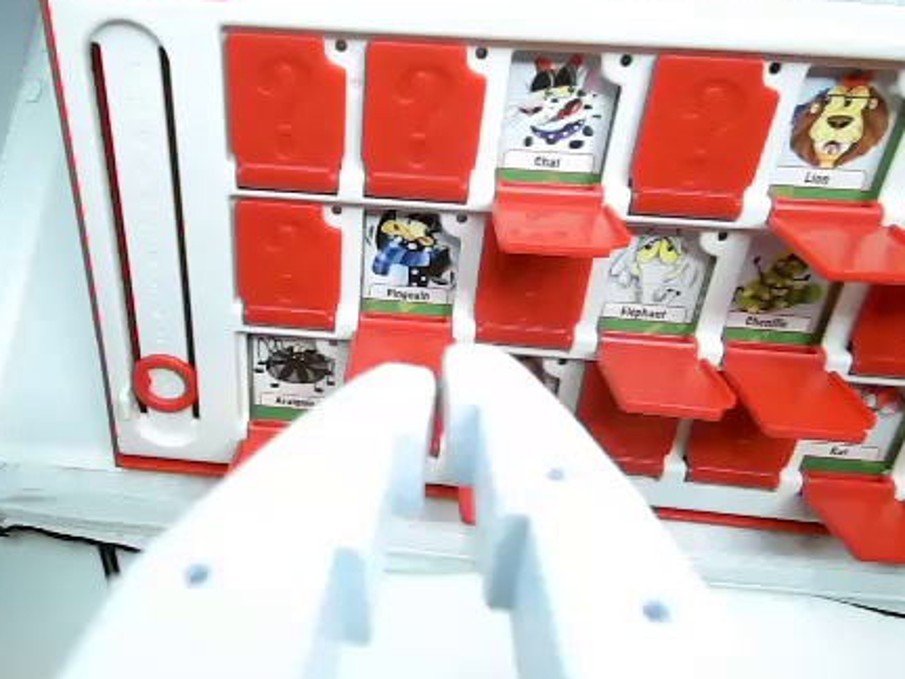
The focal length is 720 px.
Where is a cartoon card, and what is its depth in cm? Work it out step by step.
Location: (560, 99)
Opposite edges: (555, 180), (563, 54)
Size in pixels = √((563 − 555)² + (180 − 54)²) = 126 px
True size ≈ 3.0 cm
Depth = focal length × true size ÷ size in pixels = 720 × 3.0 ÷ 126 = 17.1 cm
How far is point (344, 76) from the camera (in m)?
0.17
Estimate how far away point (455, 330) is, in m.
0.20
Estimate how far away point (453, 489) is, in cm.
22.4
